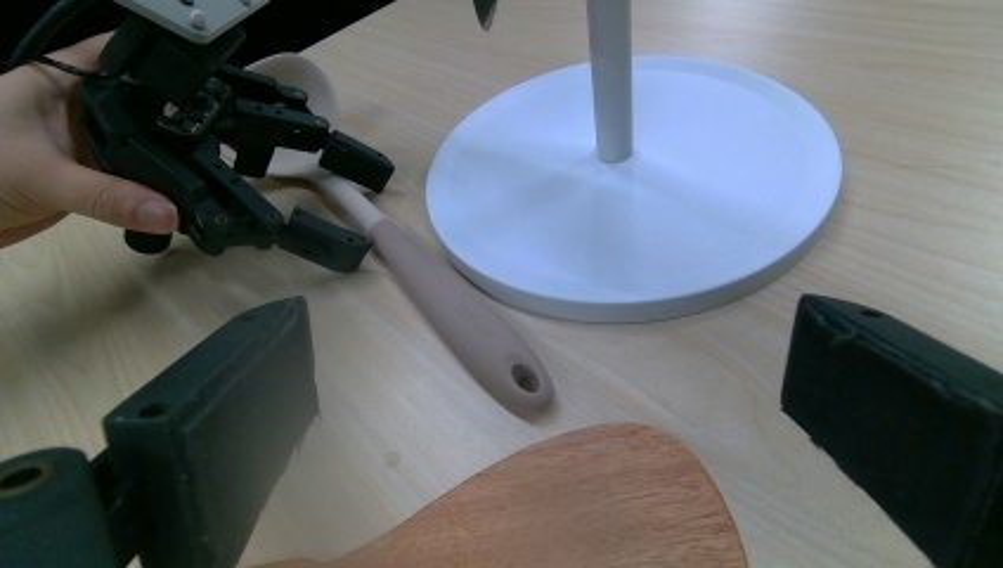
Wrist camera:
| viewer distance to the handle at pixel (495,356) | 0.199 m |
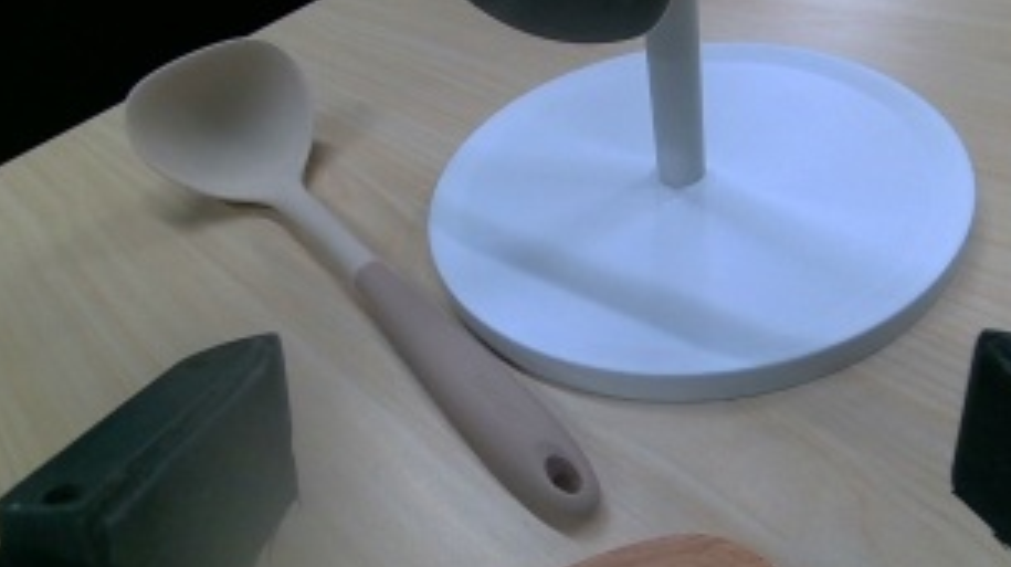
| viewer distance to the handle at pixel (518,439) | 0.210 m |
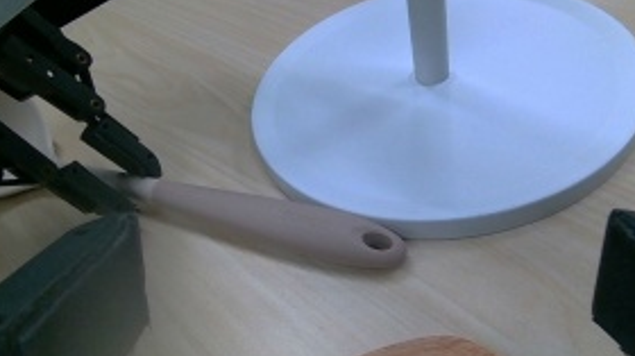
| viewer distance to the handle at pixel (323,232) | 0.215 m |
